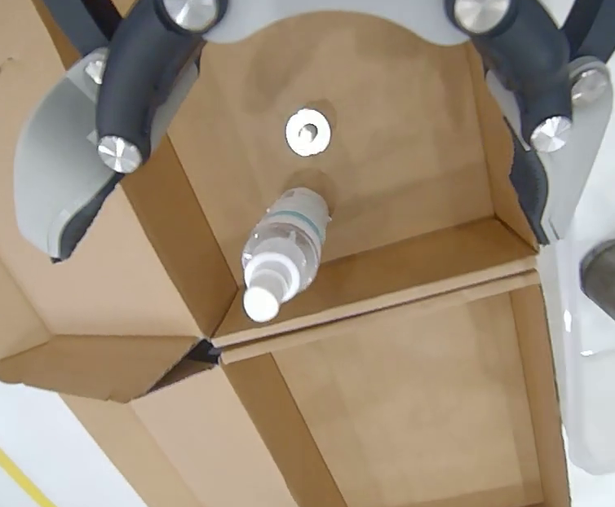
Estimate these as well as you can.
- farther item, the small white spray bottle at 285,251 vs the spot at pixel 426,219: spot at pixel 426,219
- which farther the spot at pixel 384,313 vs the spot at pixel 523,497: spot at pixel 523,497
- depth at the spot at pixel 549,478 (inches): 13.1
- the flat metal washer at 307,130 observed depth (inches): 10.5
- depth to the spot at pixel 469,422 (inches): 13.8
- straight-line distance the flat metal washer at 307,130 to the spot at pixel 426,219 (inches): 4.2
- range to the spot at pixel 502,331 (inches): 12.2
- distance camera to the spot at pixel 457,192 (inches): 10.8
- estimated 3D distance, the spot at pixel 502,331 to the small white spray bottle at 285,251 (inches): 8.7
